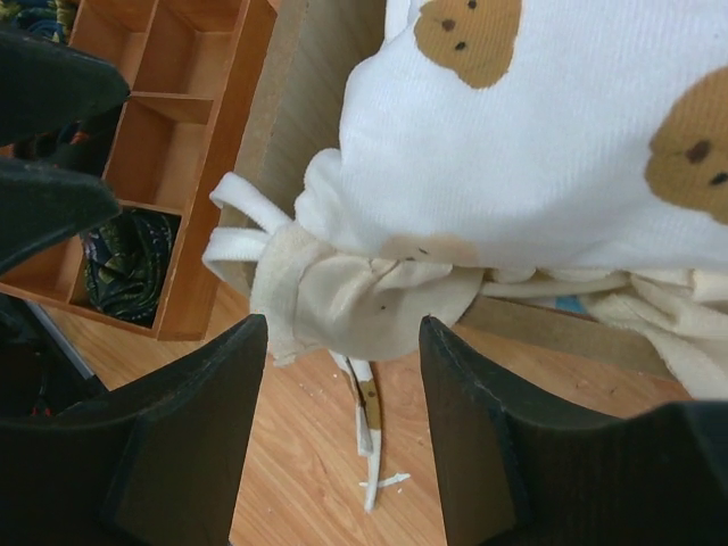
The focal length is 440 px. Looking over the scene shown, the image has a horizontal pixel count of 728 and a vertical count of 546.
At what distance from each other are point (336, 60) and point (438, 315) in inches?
4.90

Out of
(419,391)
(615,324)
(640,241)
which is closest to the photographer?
(640,241)

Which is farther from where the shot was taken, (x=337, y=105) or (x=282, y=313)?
(x=337, y=105)

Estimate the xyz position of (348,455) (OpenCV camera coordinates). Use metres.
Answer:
(-0.008, 0.122, 0.290)

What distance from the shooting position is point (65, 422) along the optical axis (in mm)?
62

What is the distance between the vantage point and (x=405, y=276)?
5.76 inches

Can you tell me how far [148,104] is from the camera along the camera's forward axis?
346 mm

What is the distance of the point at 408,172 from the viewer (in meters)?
0.128

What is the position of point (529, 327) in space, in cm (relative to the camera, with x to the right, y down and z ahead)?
(5.9, 2.0, 15.4)

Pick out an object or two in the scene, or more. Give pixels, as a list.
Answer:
- cover tie (342, 290)

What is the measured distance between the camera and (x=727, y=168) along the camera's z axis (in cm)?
9.5

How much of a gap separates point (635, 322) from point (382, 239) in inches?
3.46

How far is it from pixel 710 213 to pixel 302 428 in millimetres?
265

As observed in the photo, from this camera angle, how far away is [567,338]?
149 millimetres

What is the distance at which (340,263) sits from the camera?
14.9cm

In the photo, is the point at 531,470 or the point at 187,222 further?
the point at 187,222

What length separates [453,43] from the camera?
126 millimetres

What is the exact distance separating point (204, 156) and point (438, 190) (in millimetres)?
230
